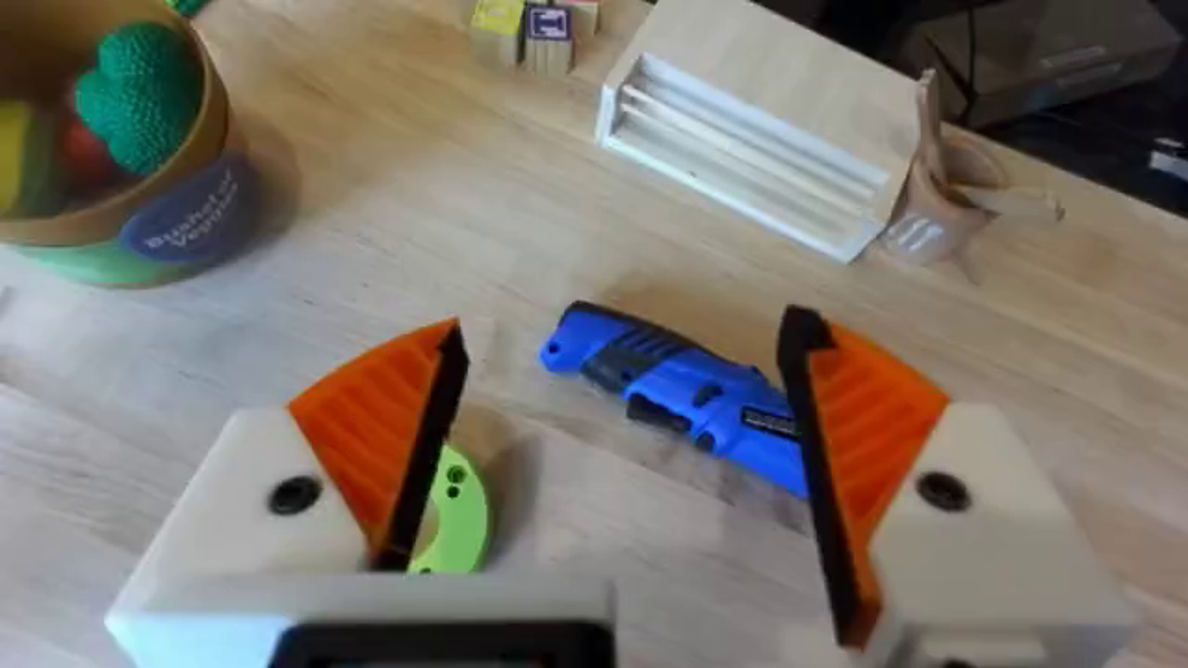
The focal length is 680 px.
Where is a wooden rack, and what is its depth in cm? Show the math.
Pixel: (754, 121)
Opposite edges: (628, 47), (904, 184)
Size in the image = √((904 − 628)² + (184 − 47)²) = 308 px
Physical size ≈ 19.5 cm
Depth = focal length × physical size / size in the image = 680 × 19.5 / 308 = 43.1 cm
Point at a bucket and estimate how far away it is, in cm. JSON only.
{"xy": [112, 177], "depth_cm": 32.9}
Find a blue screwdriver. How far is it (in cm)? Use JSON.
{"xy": [687, 388], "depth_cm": 36.0}
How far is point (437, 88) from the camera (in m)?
0.48
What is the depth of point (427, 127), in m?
0.47
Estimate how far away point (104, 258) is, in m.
0.33
